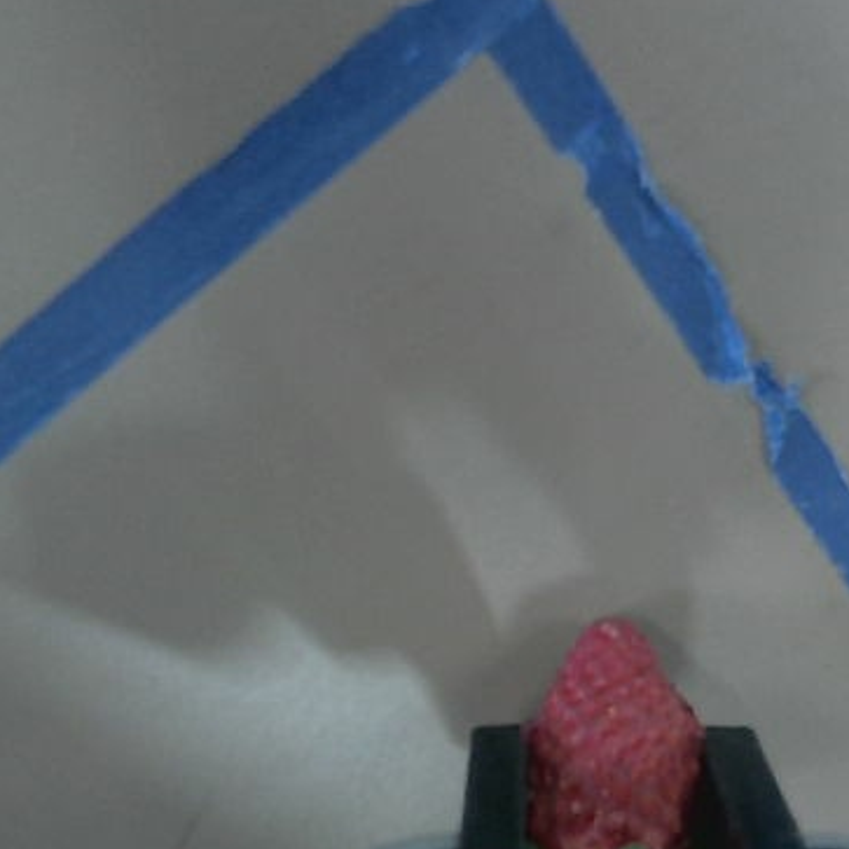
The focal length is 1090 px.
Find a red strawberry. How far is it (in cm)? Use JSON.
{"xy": [616, 737], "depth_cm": 14.5}
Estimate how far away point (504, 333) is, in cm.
14.5
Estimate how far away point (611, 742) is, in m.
0.145
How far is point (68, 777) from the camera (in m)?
0.146
